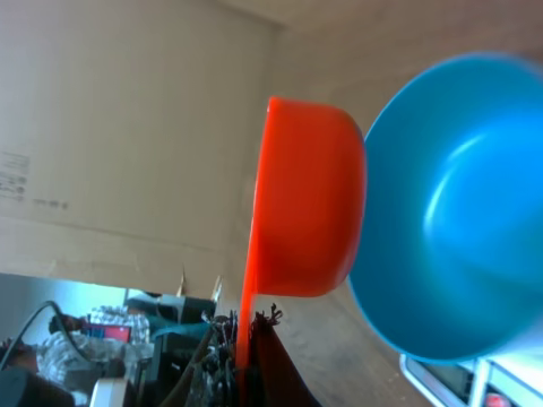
How far does point (192, 83) sit from point (65, 171)? (in inches) Answer: Straight line: 15.3 inches.
How far away from the viewer does point (65, 171) sit? (in inches) Answer: The depth is 34.9 inches.
Could you check which is nearer to the camera, point (533, 63) or point (330, 387)? Answer: Point (533, 63) is nearer.
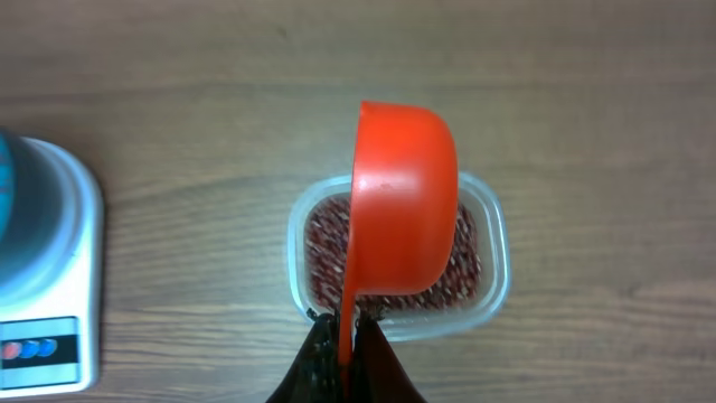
How far does point (184, 53) sit from point (225, 87)? (in inches) Answer: Straight line: 2.3 inches.
How far away from the viewer does point (528, 85) sit? (in inches) Answer: The depth is 14.2 inches.
Could you check which is nearer to the camera, point (225, 87) or point (461, 282)? Answer: Point (461, 282) is nearer.
